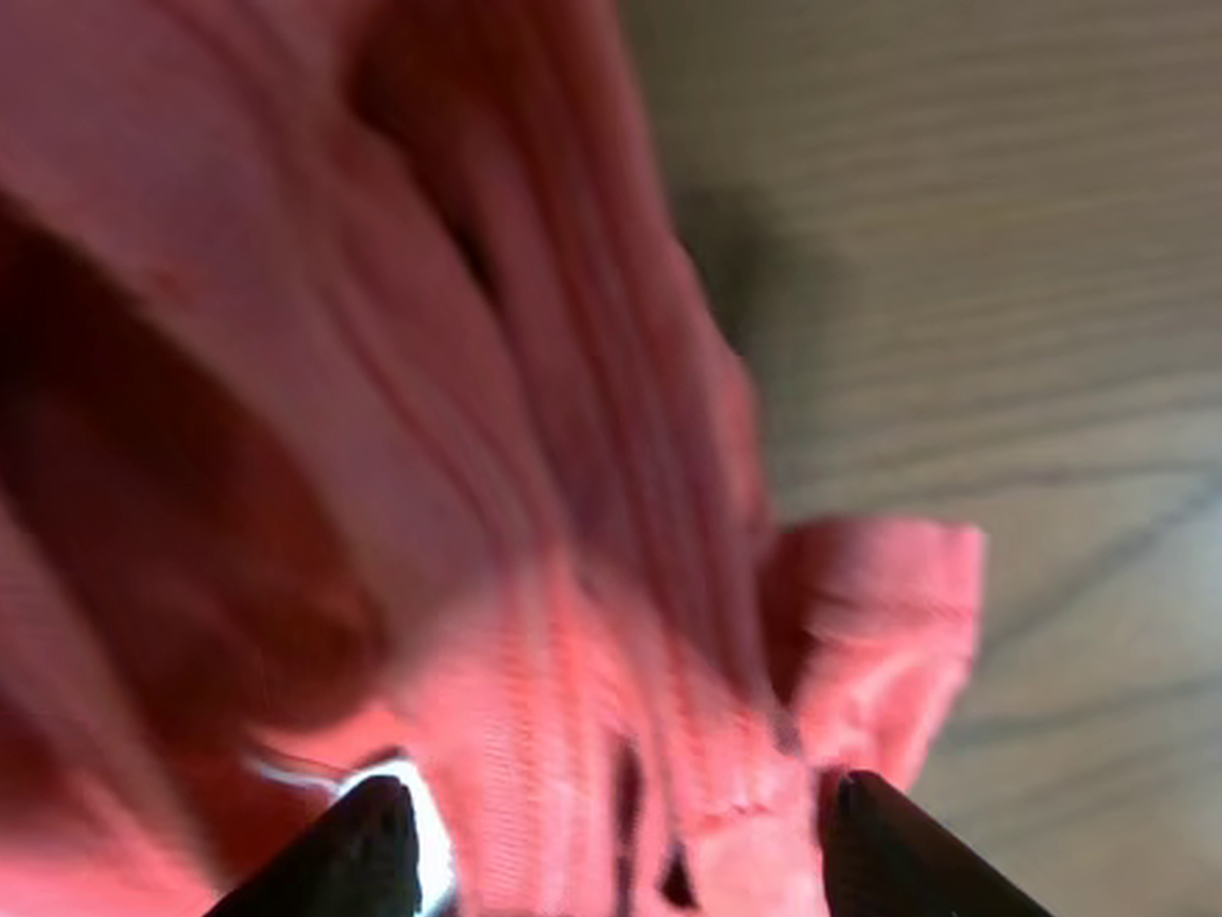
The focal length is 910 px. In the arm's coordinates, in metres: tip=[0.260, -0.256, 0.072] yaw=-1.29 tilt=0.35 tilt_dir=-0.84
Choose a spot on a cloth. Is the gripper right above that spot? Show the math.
Cloth: pixel (243, 454)
Going straight down, the gripper lands at: (574, 740)
Gap right in the image ≈ -0.035 m
Gap up in the image ≈ 0.032 m
Image right, in the arm's axes = (cos(yaw), sin(yaw)) = (cos(-1.29), sin(-1.29)) = (0.277, -0.961)
Image up, in the arm's axes = (-sin(yaw), cos(yaw)) = (0.961, 0.277)
Move = gap right × image right + gap up × image up = -0.035 × (0.277, -0.961) + 0.032 × (0.961, 0.277) = (0.021, 0.042) m
Target = tip + move = (0.260, -0.256) + (0.021, 0.042) = (0.281, -0.214) m
Distance to move = √(0.021² + 0.042²) = 0.047 m
Lined up (within 0.02 m)? 0.047 ≥ 0.02, so no
